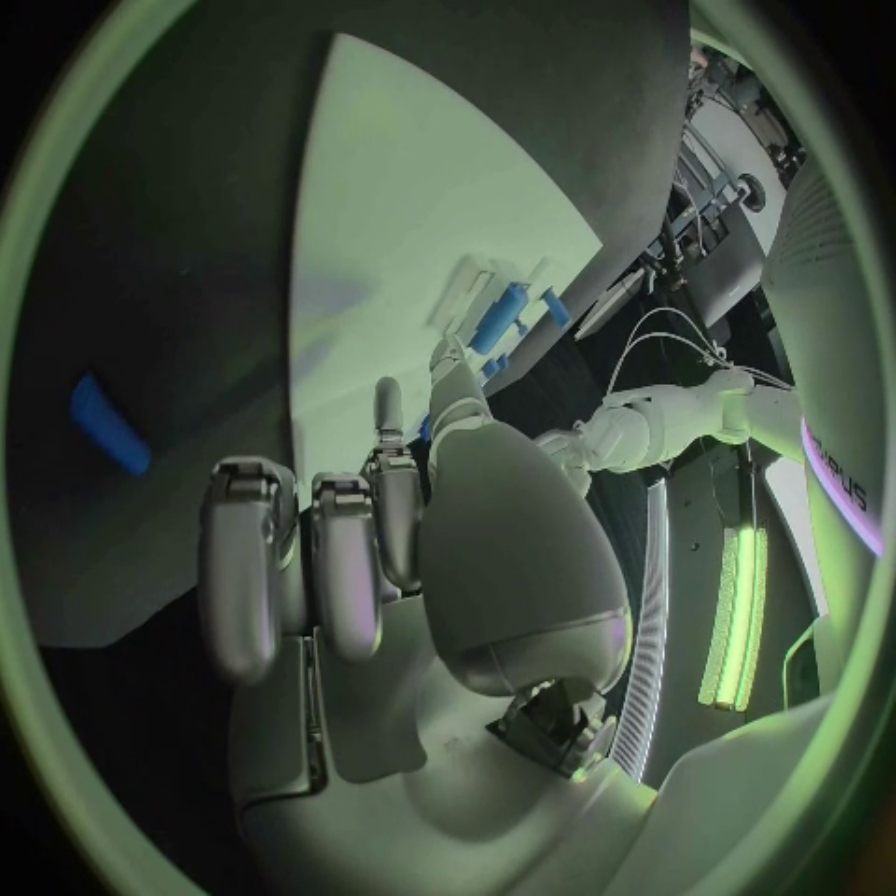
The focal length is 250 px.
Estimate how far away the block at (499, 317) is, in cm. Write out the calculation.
Physical size ≈ 6.6 cm
Edges: (472, 349), (527, 286)
Size in the image = √((527 − 472)² + (349 − 286)²) = 84 px
Depth = focal length × physical size ÷ size in the image = 250 × 6.6 ÷ 84 = 19.6 cm
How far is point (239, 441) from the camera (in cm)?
13.9
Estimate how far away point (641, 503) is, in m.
2.060
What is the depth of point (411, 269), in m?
0.131
